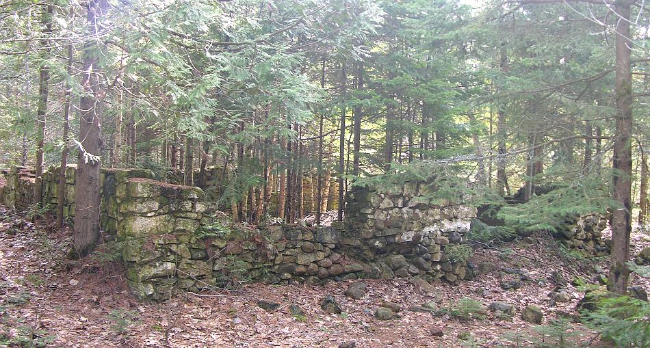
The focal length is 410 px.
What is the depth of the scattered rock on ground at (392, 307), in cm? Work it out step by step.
Endpoints: (383, 302), (400, 310)
Physical size ≈ 33.5 cm
Size in pixels = √((400 - 383)² + (310 - 302)²) = 19 px
Depth = focal length × physical size / size in pixels = 410 × 33.5 / 19 = 722.9 cm
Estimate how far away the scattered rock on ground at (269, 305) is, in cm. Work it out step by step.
Endpoints: (256, 302), (279, 307)
Physical size ≈ 37.7 cm
Size in pixels = √((279 - 256)² + (307 - 302)²) = 24 px
Depth = focal length × physical size / size in pixels = 410 × 37.7 / 24 = 644.0 cm
